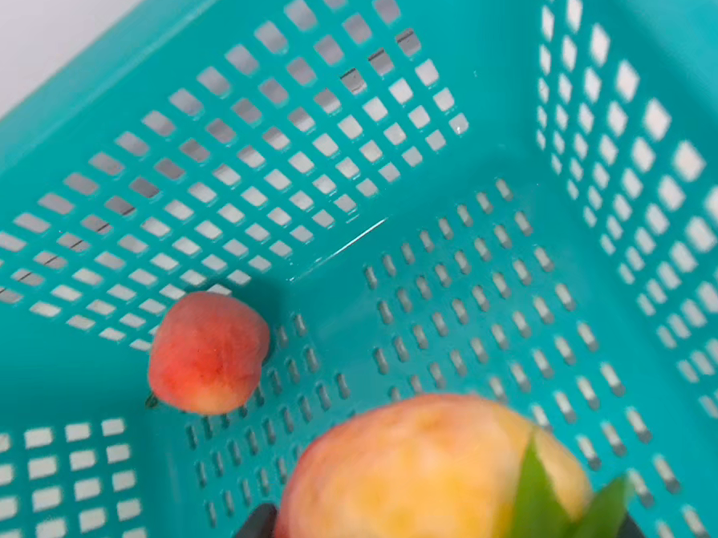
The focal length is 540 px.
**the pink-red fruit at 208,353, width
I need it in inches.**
1.5 in

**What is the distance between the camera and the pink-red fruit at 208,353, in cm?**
19.2 cm

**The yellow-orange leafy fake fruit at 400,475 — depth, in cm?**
7.4 cm

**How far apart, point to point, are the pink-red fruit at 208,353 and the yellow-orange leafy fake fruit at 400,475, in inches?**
5.5 in

